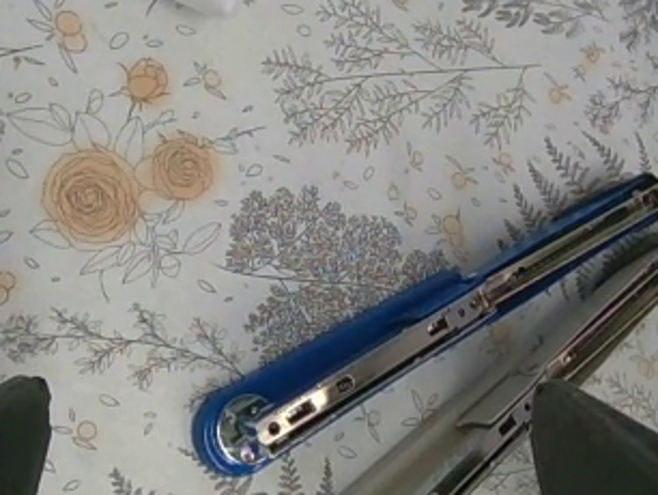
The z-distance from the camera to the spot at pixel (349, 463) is 0.374 meters.
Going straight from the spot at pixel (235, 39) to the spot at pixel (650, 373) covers 0.295 meters.
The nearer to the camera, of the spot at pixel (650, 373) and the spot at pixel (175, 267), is the spot at pixel (175, 267).
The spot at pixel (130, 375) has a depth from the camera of 0.332 meters.
